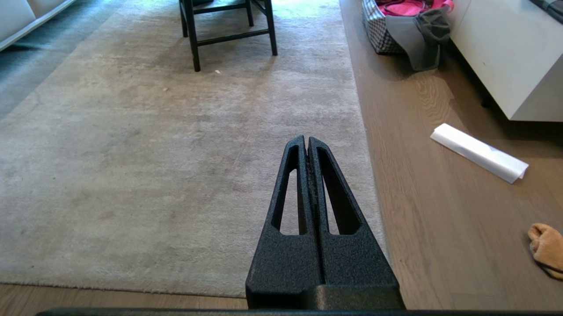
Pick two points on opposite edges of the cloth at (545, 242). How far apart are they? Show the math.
Actual size ≈ 12.3 cm
Edge pixels: (545, 224), (545, 270)
Size in pixels = 270 − 224 = 46 px
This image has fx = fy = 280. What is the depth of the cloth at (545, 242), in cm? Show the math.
Depth = focal length × actual size / size in pixels = 280 × 12.3 / 46 = 74.9 cm
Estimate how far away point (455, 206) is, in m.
0.873
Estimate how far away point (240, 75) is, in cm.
133.0
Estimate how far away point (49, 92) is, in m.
1.236
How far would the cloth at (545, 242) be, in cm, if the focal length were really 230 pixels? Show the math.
Depth = focal length × actual size / size in pixels = 230 × 12.3 / 46 = 61.5 cm
